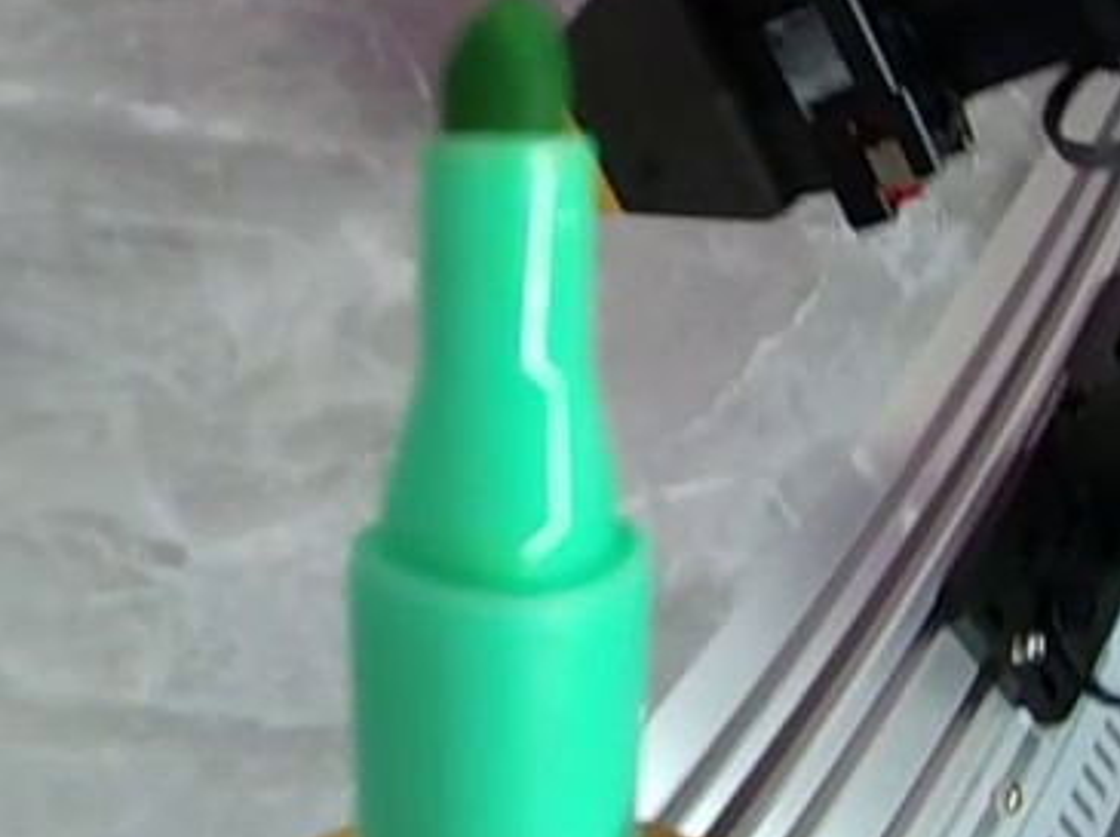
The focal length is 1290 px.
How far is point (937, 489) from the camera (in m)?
0.40
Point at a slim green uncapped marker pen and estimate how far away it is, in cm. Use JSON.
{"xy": [501, 562], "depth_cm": 5.5}
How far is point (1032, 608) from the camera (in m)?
0.39
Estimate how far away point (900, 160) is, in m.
0.22
